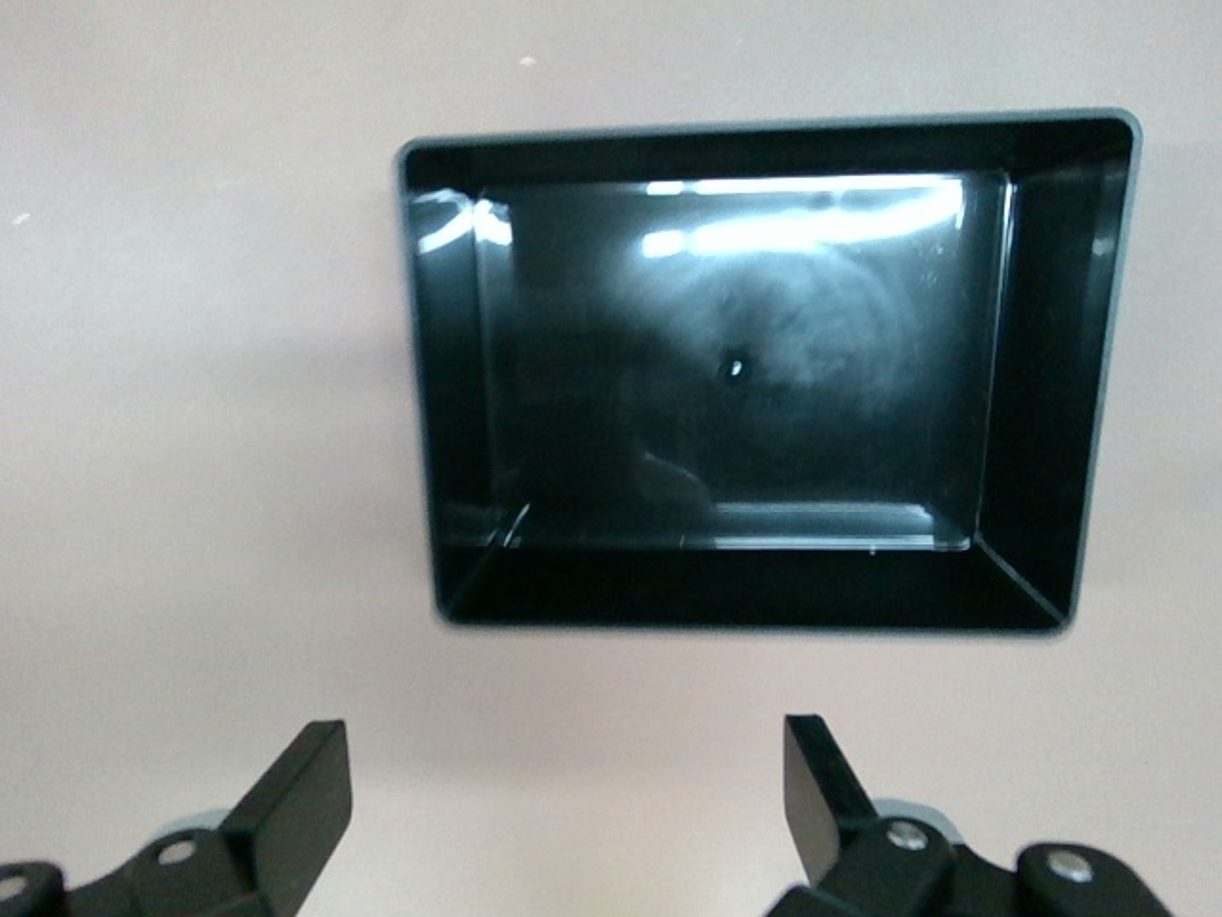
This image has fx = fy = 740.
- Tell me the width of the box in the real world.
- 32.9 cm.
